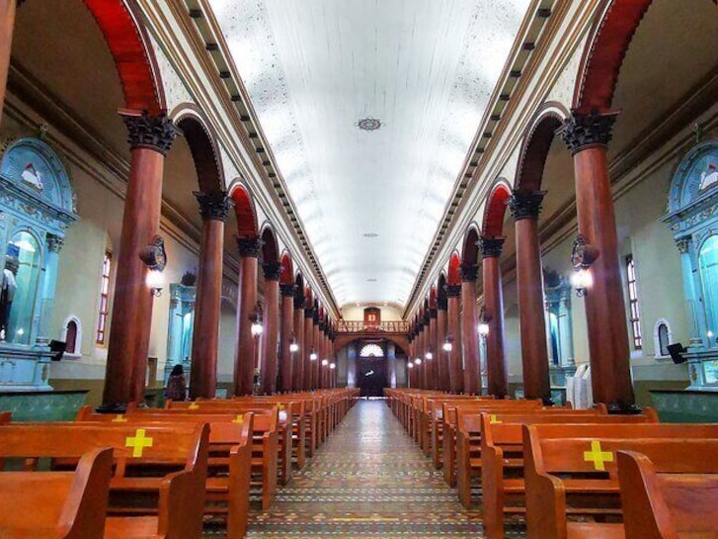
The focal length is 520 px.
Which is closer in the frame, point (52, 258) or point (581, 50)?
point (581, 50)

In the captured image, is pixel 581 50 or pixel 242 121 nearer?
pixel 581 50

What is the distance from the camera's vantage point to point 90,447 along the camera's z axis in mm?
3349

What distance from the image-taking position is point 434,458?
703cm

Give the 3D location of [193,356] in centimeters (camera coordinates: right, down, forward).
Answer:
(-292, 153, 928)

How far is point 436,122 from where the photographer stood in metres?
13.0

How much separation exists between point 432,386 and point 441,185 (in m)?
10.6

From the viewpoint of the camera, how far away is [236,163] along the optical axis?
36.9 ft

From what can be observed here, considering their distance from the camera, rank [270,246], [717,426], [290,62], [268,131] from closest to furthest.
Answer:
[717,426] < [290,62] < [268,131] < [270,246]

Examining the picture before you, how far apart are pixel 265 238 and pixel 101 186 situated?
4.45 metres

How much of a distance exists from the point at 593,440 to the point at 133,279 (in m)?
5.45

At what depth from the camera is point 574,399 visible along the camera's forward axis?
44.9ft

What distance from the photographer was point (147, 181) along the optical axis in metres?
6.85

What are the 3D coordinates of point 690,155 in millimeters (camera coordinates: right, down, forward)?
(6004, -2055, 9309)

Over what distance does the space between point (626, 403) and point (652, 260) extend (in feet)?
18.9

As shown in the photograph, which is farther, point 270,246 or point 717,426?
point 270,246

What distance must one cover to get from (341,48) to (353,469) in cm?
760

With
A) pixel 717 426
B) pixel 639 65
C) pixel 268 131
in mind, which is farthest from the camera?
pixel 268 131

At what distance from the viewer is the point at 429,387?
24.4 m

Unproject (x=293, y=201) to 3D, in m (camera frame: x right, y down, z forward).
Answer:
(-2.14, -2.24, 17.26)

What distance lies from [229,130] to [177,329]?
840cm

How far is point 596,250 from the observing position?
6365mm

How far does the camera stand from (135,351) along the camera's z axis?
21.3 ft
